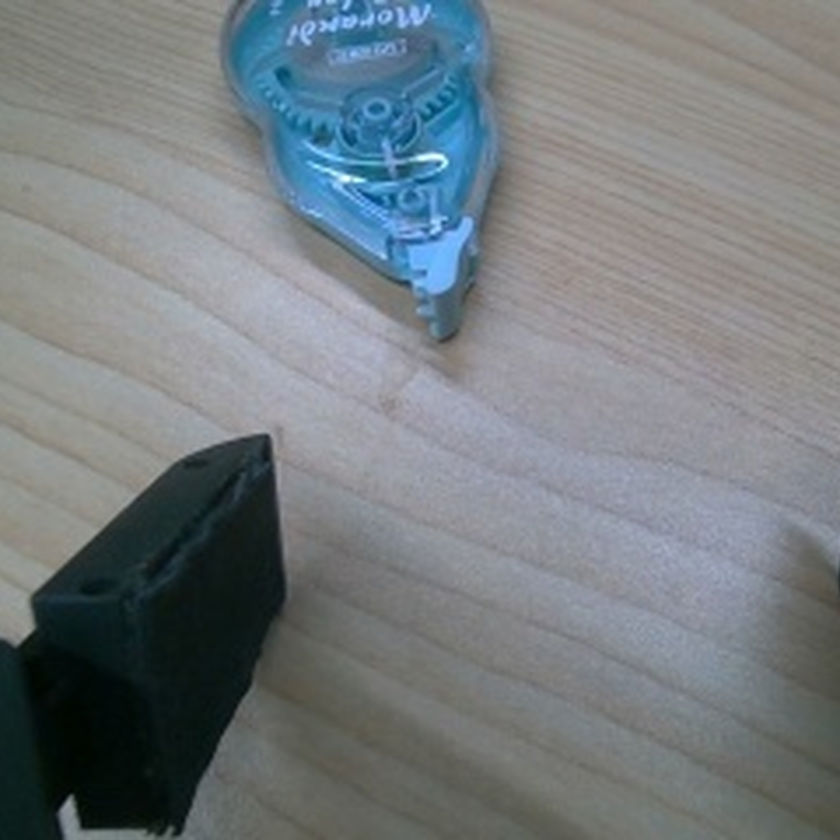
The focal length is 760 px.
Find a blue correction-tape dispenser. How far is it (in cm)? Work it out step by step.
Position in the image: (355, 75)
Edges: (271, 169), (495, 169)
Size in the image = 495 − 271 = 224 px
Physical size ≈ 3.9 cm
Depth = focal length × physical size / size in the image = 760 × 3.9 / 224 = 13.2 cm
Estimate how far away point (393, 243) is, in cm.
12.1
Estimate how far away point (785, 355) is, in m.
0.122
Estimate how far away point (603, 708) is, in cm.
9.6
